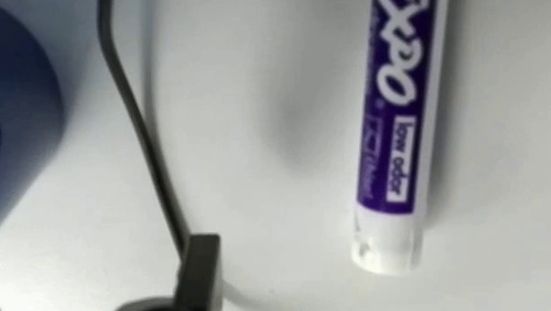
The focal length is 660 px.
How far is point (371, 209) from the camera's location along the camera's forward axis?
0.545 ft

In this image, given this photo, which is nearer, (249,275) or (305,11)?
(305,11)

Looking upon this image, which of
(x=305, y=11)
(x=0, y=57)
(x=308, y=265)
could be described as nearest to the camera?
(x=0, y=57)

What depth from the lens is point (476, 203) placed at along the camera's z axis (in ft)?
0.593

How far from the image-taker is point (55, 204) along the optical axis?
190 mm

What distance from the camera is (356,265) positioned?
0.621ft

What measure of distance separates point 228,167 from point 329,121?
0.031 meters

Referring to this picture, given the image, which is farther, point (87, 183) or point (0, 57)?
point (87, 183)

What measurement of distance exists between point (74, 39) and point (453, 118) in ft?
0.334

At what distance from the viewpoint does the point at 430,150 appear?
0.164m

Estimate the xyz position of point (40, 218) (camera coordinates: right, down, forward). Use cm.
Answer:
(-6.8, 1.9, 19.1)

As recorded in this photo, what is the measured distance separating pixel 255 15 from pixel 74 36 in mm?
48

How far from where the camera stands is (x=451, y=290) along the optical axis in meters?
0.189

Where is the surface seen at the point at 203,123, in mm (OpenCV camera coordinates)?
(-20, -9, 180)

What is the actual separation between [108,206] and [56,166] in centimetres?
1.8

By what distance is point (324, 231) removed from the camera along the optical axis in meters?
0.187

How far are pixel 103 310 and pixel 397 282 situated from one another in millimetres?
89

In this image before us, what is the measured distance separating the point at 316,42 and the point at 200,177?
4.9cm

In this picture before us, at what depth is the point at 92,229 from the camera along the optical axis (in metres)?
0.192

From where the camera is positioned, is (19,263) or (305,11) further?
(19,263)

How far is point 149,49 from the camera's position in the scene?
0.577 ft

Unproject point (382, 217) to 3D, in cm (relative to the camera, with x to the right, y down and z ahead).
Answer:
(2.7, 1.6, 16.5)

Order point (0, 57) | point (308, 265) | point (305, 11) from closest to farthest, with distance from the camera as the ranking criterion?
point (0, 57)
point (305, 11)
point (308, 265)
